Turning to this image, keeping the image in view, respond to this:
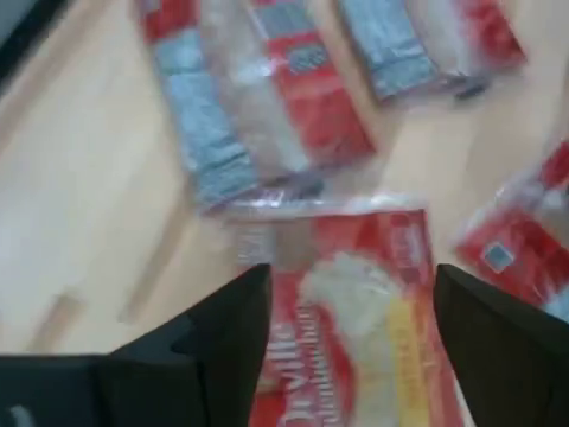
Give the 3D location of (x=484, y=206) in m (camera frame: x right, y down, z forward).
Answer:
(0.118, -0.004, 0.216)

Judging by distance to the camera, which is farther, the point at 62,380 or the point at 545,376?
the point at 545,376

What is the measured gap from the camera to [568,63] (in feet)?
0.810

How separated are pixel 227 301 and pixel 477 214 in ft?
0.601

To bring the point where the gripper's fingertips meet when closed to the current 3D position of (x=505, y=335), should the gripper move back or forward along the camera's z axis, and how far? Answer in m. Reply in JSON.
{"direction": "back", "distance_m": 0.040}

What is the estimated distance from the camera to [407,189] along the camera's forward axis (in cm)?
22.2

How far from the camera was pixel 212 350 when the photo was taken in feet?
0.206

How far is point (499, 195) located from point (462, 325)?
164mm

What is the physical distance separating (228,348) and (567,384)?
0.055 m

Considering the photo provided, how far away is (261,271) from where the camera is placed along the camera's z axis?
0.100 metres

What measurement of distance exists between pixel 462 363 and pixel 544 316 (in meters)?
0.023

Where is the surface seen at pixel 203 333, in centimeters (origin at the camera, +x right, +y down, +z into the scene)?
(-1.4, 2.1, 6.7)

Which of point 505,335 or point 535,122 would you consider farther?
point 535,122

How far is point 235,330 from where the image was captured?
73mm

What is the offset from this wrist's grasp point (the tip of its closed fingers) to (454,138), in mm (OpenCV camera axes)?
(87, -66, 125)

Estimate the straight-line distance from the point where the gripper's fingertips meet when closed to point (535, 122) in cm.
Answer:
20.6

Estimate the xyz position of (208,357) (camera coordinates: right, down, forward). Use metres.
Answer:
(-0.012, 0.023, 0.061)

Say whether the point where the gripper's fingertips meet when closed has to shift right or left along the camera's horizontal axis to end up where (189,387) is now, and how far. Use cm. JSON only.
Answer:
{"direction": "left", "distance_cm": 3.3}

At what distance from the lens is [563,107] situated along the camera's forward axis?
236mm

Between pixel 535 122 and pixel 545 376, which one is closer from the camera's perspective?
pixel 545 376

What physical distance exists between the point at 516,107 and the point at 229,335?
25.1 centimetres

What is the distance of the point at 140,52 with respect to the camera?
0.250 metres

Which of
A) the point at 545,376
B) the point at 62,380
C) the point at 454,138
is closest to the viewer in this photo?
the point at 62,380

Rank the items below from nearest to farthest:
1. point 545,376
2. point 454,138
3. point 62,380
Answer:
point 62,380 → point 545,376 → point 454,138

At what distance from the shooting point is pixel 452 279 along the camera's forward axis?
0.294 feet

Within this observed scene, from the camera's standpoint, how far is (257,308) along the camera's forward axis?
0.088 meters
